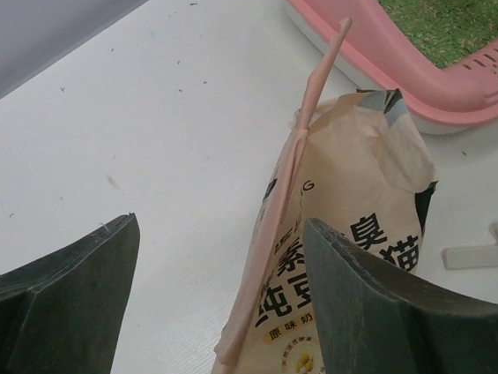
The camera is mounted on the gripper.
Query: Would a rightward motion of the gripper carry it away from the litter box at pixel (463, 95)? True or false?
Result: false
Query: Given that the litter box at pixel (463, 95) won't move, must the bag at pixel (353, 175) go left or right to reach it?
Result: right
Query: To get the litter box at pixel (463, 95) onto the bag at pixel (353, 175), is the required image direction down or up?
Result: down
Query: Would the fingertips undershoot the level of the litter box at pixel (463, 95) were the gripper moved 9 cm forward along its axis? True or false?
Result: true
